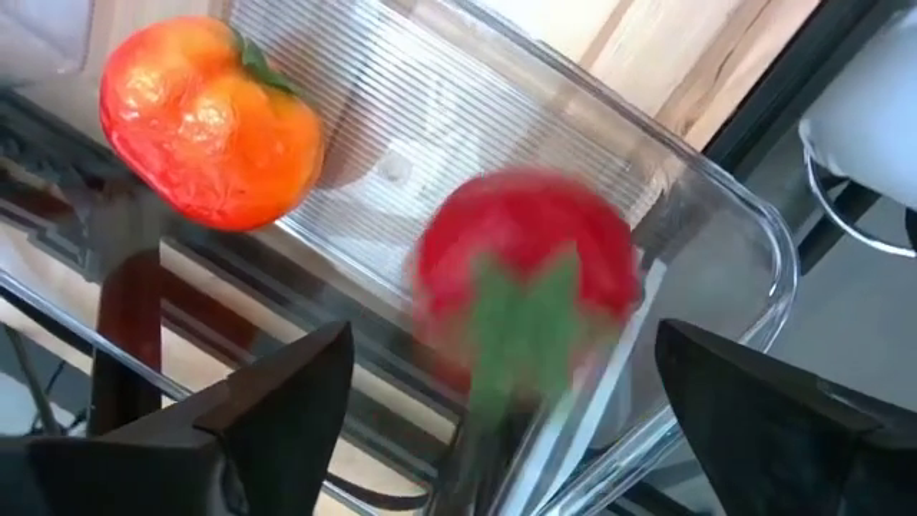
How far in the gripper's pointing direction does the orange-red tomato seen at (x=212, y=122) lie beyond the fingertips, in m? approximately 0.07 meters
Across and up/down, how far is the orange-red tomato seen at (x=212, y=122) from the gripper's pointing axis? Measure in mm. left 96 millimeters, up 47 millimeters
